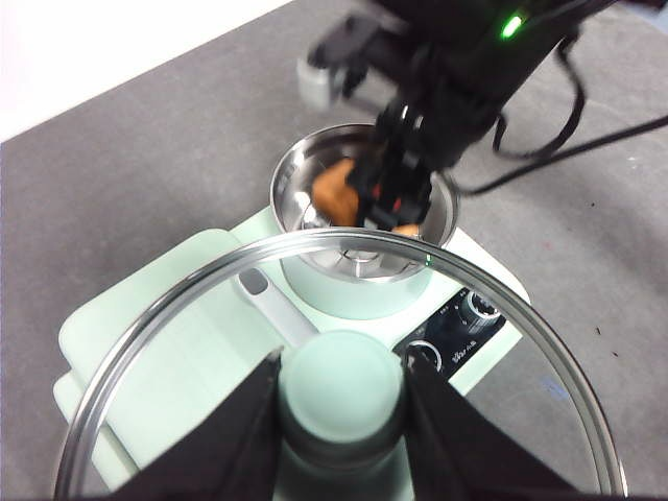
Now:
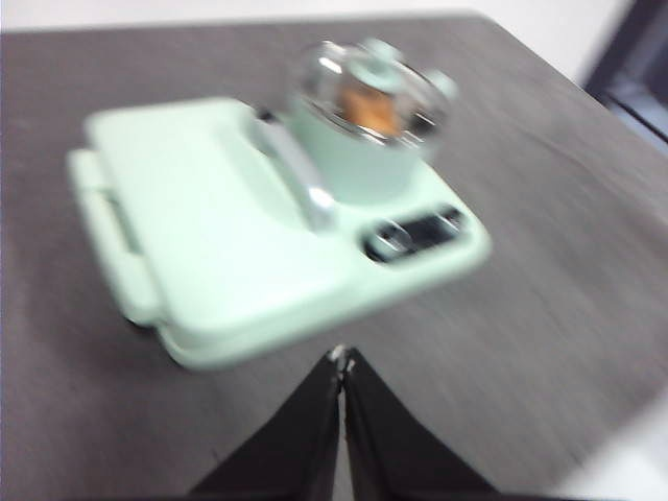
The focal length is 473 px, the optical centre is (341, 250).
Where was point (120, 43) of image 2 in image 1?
[57, 139]
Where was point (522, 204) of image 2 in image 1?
[555, 208]
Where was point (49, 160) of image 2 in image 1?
[28, 340]
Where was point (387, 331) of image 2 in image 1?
hidden
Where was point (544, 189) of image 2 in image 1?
[577, 176]
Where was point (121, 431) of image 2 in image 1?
out of view
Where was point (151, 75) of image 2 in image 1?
[103, 175]
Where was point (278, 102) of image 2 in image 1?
[251, 160]
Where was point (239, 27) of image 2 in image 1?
[181, 61]
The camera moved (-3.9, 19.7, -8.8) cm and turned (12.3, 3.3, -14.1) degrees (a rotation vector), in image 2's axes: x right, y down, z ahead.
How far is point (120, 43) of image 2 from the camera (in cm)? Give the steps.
Same point in image 1: (57, 139)
Lens distortion: small
Corrected for the turn = (57, 139) rotated by (-12.3, -3.3, 14.1) degrees = (55, 172)
Shift in y = 172 − 43 = 129 px
Pixels from centre = 172 − 250 = -78 px
Depth = (focal length × move down − pixels from centre × move ahead) ÷ shift = (473 × 19.7 − (-78) × (-8.8)) ÷ 129 = (9318.1 − 686.4) ÷ 129 = 8631.7 ÷ 129 = 66.9 cm
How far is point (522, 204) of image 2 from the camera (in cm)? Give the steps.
Same point in image 1: (555, 208)
Lens distortion: small
Corrected for the turn = (555, 208) rotated by (-12.3, -3.3, 14.1) degrees = (517, 359)
Shift in y = 359 − 204 = 155 px
Pixels from centre = 359 − 250 = 109 px
Depth = (focal length × move down − pixels from centre × move ahead) ÷ shift = (473 × 19.7 − 109 × (-8.8)) ÷ 155 = (9318.1 − (-959.2)) ÷ 155 = 10277.3 ÷ 155 = 66.3 cm
